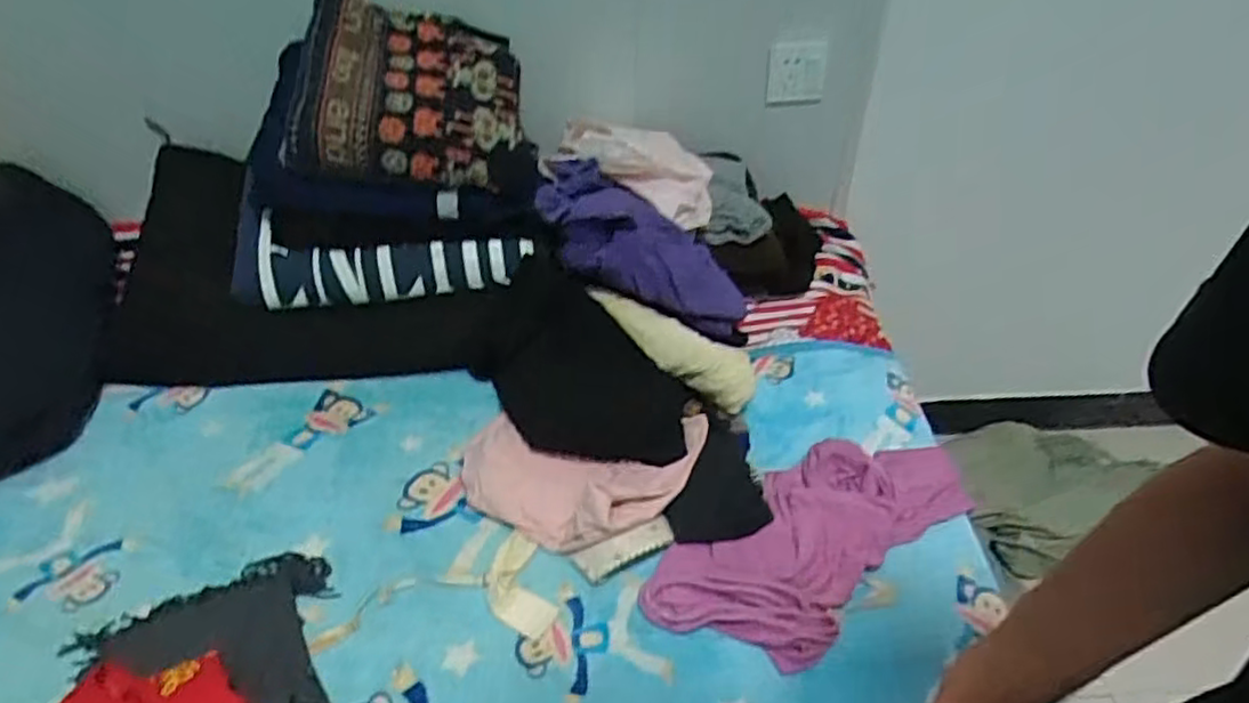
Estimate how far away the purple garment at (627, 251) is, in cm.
100.3
